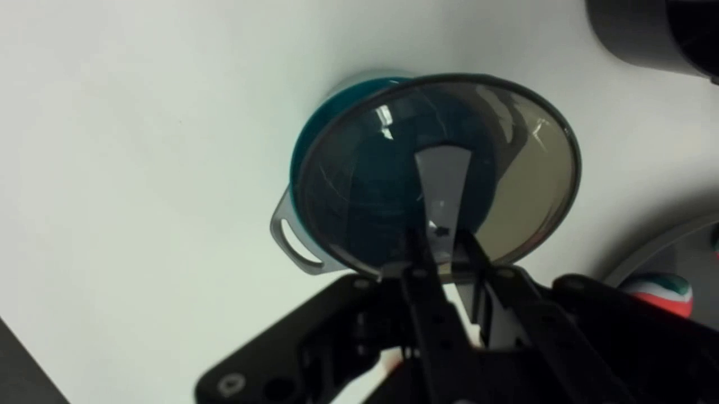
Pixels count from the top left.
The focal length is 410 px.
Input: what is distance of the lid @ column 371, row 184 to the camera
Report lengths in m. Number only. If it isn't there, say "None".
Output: 0.174
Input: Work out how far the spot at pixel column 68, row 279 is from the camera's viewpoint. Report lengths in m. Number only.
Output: 0.343
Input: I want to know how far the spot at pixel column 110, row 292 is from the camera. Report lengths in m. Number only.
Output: 0.349
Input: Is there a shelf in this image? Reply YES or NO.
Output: NO.
